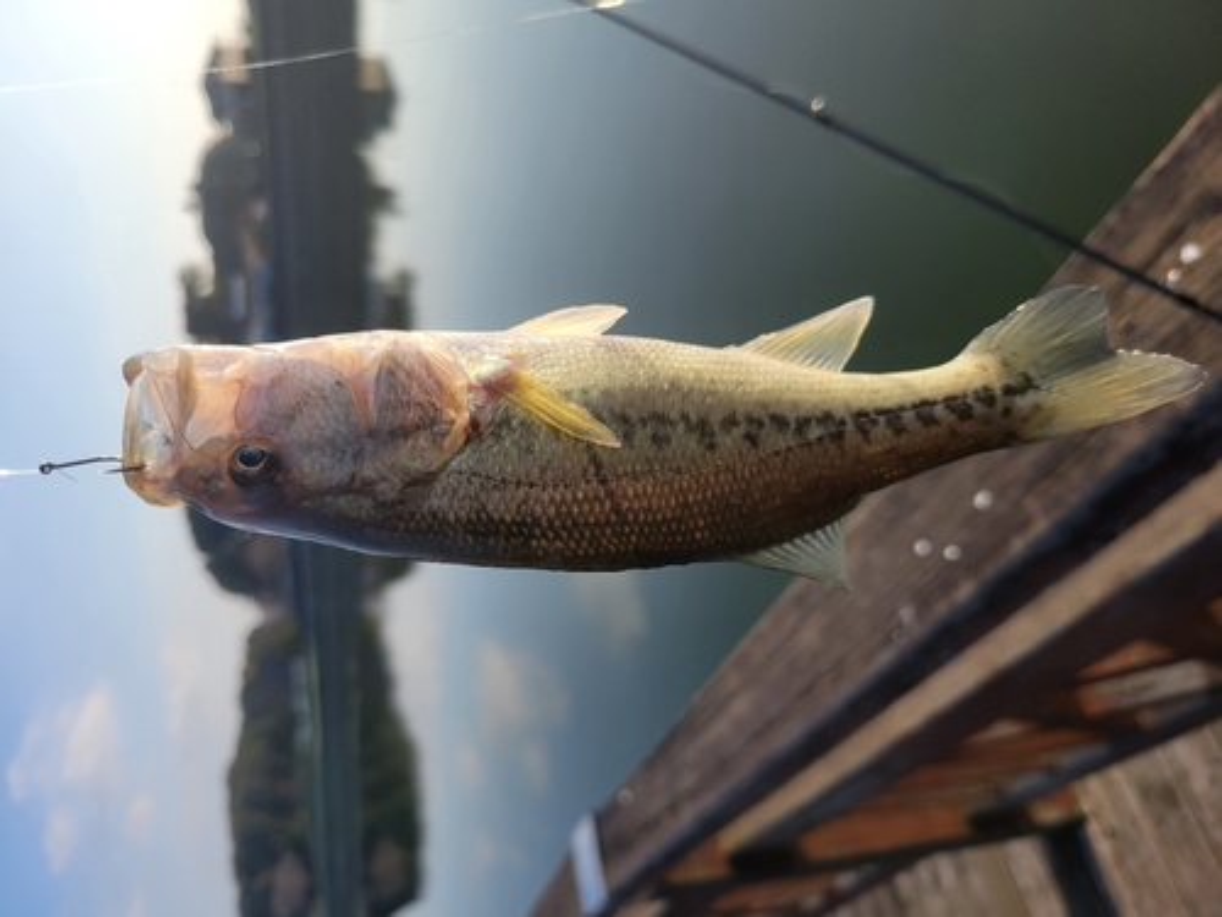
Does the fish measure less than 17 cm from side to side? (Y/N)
Y
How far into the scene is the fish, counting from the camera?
30.2 cm
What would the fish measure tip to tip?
32.5 cm
